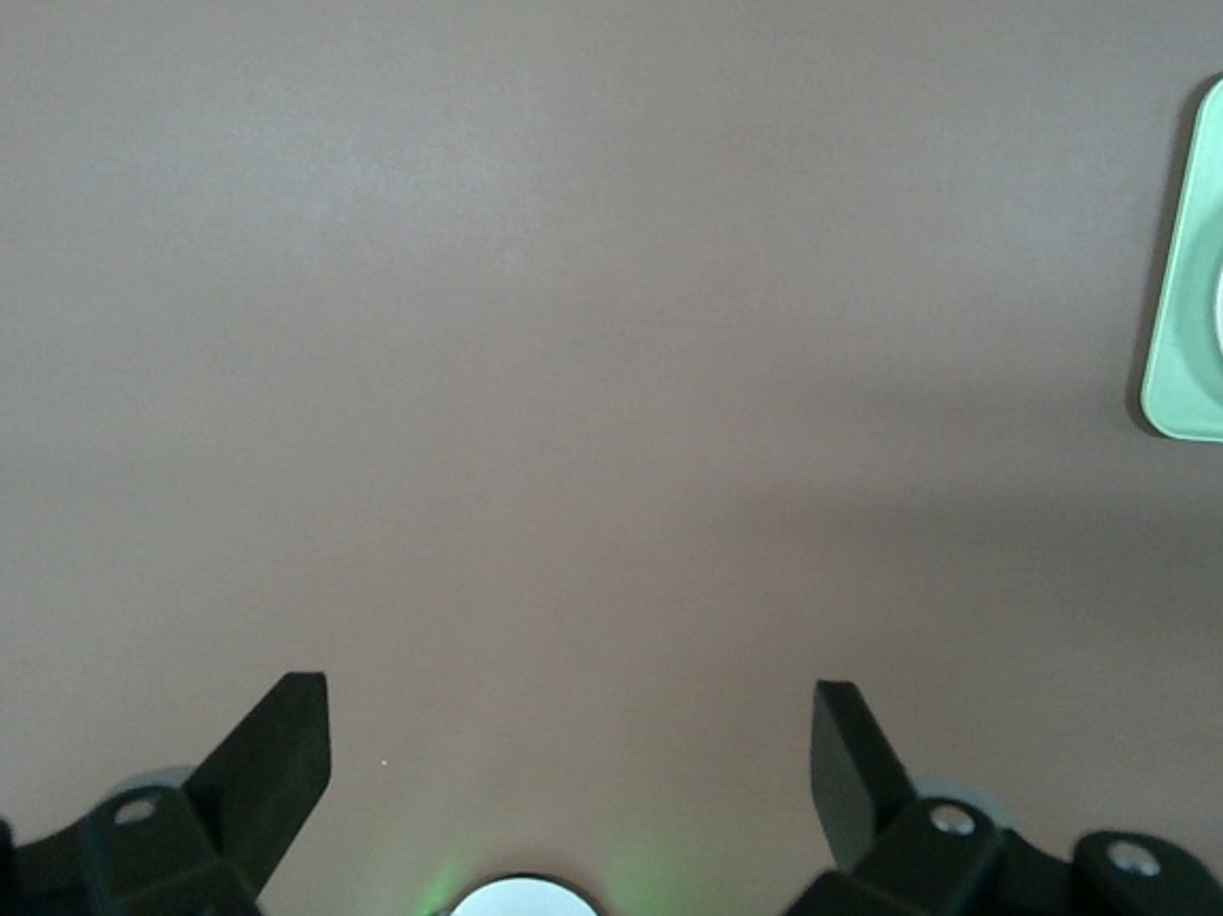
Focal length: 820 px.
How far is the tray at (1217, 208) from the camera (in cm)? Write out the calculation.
Real size ≈ 25.7 cm
Opposite edges: (1217, 83), (1217, 439)
Apparent size = 439 − 83 = 356 px
Distance = focal length × real size ÷ apparent size = 820 × 25.7 ÷ 356 = 59.2 cm
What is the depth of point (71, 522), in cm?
65.4
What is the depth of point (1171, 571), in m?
0.642
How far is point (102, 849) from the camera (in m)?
0.097
